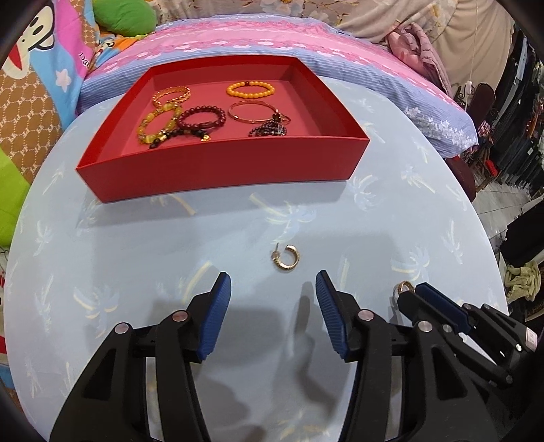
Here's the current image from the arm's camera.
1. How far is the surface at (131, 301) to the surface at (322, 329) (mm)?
134
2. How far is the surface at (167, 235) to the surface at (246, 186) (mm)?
76
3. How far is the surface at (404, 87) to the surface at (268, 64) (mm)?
375
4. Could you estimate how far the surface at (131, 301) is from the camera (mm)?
116
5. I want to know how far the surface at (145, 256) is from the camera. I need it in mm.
134
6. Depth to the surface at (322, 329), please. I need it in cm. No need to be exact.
12
